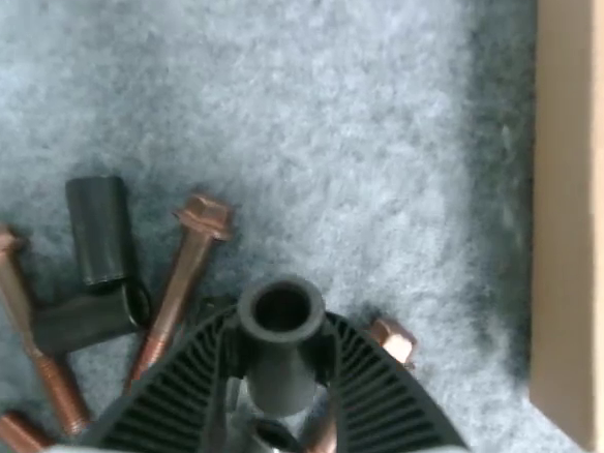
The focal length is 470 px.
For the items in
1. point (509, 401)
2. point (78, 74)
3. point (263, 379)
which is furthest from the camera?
point (78, 74)

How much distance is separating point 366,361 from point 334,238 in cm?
5.8

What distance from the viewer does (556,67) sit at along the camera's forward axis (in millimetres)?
127

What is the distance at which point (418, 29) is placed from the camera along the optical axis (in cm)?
15.4

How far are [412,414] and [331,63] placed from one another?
0.11 m

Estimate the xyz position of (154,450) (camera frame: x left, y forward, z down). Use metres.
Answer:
(0.025, 0.078, 0.037)

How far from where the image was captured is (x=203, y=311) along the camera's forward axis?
0.15 m

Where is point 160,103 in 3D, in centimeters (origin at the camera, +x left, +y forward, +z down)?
(4.9, 16.3, -4.2)

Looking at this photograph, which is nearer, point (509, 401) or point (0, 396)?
point (509, 401)

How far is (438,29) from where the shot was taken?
0.15 meters

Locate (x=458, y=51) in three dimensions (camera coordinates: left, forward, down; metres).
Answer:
(-0.051, 0.152, -0.057)

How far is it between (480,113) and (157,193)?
11.1 cm

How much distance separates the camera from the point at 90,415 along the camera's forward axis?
164mm

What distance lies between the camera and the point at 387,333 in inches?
5.46

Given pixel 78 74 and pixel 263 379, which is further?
pixel 78 74

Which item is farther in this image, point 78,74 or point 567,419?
point 78,74

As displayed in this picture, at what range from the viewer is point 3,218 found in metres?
0.17

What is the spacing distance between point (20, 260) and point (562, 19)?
18.7cm

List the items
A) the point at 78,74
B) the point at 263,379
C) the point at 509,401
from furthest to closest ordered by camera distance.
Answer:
the point at 78,74
the point at 509,401
the point at 263,379

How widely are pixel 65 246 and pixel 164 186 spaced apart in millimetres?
41

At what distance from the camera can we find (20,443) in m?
0.16

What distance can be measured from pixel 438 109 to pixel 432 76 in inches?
0.43

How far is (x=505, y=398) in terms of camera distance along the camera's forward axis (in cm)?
14.7
